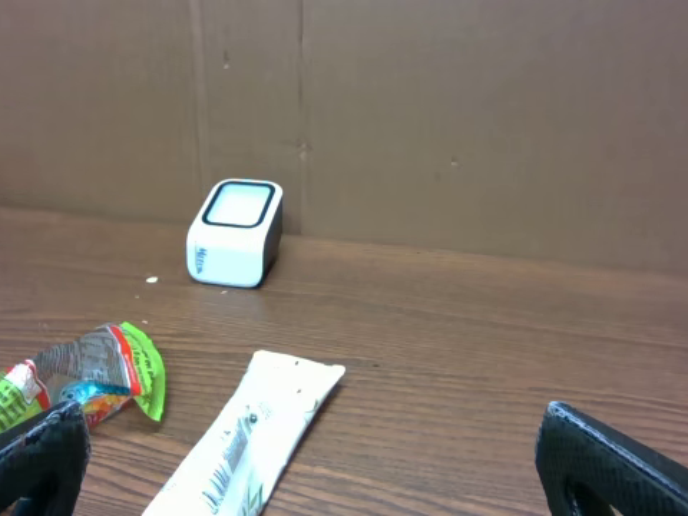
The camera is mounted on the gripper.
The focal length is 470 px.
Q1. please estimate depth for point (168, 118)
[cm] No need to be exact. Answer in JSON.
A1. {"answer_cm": 63}

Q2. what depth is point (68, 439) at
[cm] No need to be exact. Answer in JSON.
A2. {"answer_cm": 8}

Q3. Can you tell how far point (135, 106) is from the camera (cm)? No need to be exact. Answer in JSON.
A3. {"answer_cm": 63}

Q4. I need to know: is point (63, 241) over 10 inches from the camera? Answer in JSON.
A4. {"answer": true}

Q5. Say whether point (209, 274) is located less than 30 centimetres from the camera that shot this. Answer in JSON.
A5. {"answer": false}

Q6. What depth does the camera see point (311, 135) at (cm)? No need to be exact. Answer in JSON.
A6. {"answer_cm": 61}

